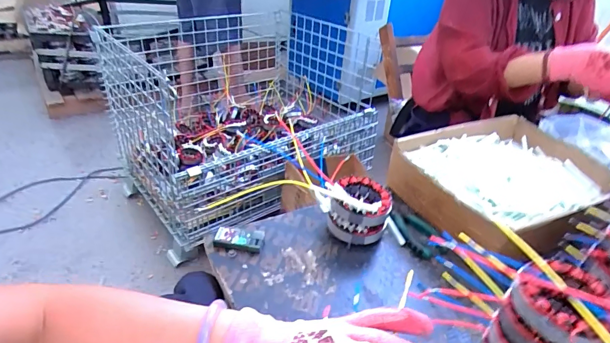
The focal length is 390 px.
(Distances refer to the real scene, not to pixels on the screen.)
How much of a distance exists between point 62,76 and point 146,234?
46.98 inches

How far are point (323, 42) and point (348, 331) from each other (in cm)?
134.5

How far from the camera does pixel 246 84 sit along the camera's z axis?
1.79m

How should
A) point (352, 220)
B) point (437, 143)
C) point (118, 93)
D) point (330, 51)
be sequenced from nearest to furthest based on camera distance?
1. point (352, 220)
2. point (437, 143)
3. point (118, 93)
4. point (330, 51)

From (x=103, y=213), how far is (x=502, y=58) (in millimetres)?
1368

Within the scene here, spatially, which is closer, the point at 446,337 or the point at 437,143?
the point at 446,337

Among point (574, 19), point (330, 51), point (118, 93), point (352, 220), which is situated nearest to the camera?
point (352, 220)

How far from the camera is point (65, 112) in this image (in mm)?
2008

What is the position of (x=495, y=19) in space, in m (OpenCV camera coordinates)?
(0.412, -0.328, 0.843)

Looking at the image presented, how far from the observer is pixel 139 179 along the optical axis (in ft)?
4.60

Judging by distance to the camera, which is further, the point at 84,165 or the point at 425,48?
the point at 84,165

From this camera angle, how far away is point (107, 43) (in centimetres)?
125.9

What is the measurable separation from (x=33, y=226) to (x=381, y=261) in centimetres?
136.6

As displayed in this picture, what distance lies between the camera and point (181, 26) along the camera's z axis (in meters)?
1.53

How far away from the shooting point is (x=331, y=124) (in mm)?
1325

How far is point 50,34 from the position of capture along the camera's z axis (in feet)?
6.87

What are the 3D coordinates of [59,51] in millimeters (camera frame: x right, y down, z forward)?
(-1264, -620, 2010)

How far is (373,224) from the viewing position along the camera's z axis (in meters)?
0.54

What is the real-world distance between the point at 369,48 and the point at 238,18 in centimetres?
62.7

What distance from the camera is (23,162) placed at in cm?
169.7

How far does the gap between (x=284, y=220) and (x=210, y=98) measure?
1249mm

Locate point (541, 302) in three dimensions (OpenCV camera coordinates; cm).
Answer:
(21.0, 11.6, 34.6)

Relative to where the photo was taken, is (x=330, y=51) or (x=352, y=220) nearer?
(x=352, y=220)
